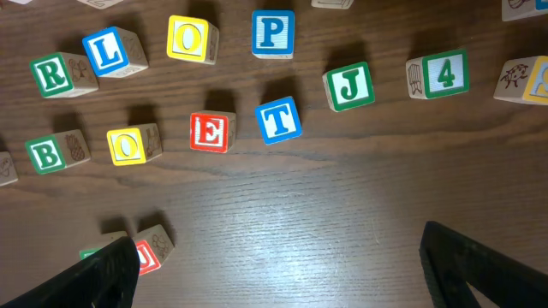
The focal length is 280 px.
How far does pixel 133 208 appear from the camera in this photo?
0.893ft

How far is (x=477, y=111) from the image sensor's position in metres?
0.225

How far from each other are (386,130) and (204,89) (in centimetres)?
16.0

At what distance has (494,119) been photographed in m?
0.224

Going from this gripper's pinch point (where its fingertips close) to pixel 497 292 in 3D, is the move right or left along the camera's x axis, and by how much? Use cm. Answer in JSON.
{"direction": "right", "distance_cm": 5.2}

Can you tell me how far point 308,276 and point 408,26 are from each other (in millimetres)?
239

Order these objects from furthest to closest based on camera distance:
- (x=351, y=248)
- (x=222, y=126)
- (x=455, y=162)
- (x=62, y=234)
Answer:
(x=62, y=234)
(x=351, y=248)
(x=455, y=162)
(x=222, y=126)

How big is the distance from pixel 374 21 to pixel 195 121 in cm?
16.1

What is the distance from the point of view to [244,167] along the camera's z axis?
253 millimetres

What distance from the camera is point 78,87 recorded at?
22.4cm

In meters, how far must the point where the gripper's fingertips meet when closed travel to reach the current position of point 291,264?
0.192

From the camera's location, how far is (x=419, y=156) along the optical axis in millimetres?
237

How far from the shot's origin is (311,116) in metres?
0.237

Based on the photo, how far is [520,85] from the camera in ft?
0.637

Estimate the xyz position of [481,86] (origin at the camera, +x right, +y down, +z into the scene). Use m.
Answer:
(0.169, -0.053, 0.220)

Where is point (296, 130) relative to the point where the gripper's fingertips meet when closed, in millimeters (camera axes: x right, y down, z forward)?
(19, -52, 115)

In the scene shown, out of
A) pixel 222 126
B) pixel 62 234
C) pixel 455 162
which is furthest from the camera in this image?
pixel 62 234

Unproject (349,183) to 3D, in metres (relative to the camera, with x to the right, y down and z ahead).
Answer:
(0.070, 0.027, 0.247)

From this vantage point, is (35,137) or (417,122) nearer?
(417,122)

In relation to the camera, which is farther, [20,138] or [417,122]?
[20,138]

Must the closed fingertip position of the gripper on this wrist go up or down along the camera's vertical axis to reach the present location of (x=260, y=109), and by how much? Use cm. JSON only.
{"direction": "up", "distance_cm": 6.8}

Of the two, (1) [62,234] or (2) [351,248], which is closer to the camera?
(2) [351,248]

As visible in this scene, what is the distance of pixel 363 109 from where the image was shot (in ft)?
0.761

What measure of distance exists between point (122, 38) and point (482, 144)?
30.1 centimetres

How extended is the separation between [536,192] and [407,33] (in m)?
0.176

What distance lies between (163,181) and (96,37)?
13.1 centimetres

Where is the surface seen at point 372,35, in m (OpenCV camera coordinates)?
(0.080, -0.093, 0.219)
